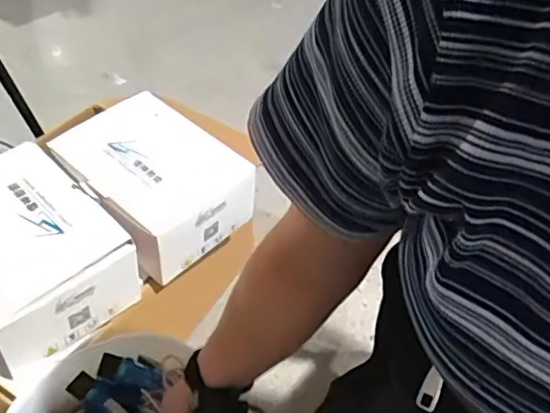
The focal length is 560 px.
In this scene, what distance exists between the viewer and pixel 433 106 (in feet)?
0.772

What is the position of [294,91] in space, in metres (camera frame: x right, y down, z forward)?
(0.012, -0.070, 0.341)

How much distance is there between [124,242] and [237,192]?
0.197m

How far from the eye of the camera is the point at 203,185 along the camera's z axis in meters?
0.852

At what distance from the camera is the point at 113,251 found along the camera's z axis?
73.9 cm

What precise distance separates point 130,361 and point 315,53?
57.1 centimetres

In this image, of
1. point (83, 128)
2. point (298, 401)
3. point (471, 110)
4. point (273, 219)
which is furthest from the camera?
point (273, 219)

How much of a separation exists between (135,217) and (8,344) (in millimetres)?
230

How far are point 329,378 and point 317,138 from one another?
2.593ft

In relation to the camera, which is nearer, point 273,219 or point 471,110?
point 471,110

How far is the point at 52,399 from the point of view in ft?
2.354

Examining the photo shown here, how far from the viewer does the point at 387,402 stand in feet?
1.413

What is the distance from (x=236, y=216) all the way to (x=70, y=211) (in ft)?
0.849

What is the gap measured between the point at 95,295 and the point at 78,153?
240 millimetres

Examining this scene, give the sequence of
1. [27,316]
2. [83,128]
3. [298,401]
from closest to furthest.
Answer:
[27,316] → [83,128] → [298,401]

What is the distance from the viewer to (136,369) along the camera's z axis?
75.0cm

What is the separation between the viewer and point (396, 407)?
1.384 feet

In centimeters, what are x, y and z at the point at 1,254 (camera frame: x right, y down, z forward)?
(-35.3, 6.2, 71.9)

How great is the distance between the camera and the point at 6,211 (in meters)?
0.765

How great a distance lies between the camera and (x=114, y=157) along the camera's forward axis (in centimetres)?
87.5

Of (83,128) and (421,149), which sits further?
(83,128)

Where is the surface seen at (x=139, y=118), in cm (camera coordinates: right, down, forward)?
(-22.3, -14.6, 92.3)
